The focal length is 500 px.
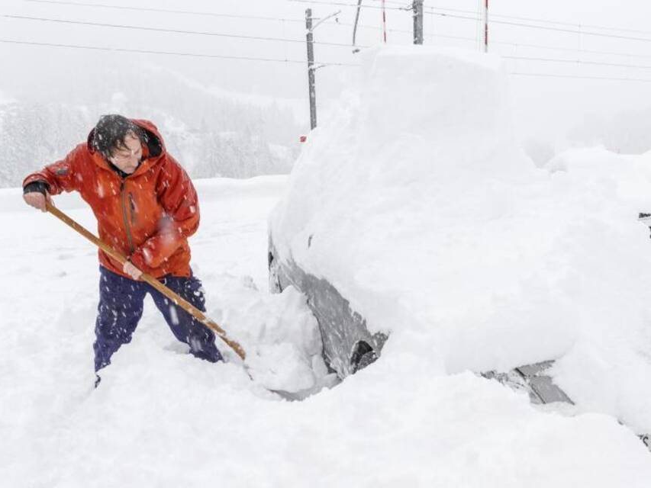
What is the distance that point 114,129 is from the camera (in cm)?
249

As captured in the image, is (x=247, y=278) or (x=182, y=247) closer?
(x=182, y=247)

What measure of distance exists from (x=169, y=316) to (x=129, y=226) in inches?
24.8

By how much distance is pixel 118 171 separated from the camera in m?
2.68

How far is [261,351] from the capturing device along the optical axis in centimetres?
327

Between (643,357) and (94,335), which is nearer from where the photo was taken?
(643,357)

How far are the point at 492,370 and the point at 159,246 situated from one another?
1906mm

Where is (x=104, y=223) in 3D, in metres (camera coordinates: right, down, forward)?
(-1.32, -0.12, 2.97)

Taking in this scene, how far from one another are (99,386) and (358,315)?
4.51 ft

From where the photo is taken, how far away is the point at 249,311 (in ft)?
12.3

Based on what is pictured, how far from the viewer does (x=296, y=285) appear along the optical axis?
135 inches

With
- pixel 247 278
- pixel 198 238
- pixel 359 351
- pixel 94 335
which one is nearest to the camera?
pixel 359 351

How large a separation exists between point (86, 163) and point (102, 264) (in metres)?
0.65

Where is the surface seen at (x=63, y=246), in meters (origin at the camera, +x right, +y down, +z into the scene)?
(-3.88, 0.04, 7.38)

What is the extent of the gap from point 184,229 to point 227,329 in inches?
39.7

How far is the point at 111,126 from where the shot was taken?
2495 mm

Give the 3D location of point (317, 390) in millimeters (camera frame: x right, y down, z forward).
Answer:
(-44, 848, 2883)

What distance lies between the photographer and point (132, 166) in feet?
8.69

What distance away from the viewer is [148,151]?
2.72m

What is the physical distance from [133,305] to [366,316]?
160 centimetres

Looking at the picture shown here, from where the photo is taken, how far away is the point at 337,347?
274 centimetres

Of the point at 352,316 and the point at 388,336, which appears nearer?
the point at 388,336

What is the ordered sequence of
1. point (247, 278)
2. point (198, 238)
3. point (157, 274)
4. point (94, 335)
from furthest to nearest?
point (198, 238) > point (247, 278) > point (94, 335) > point (157, 274)
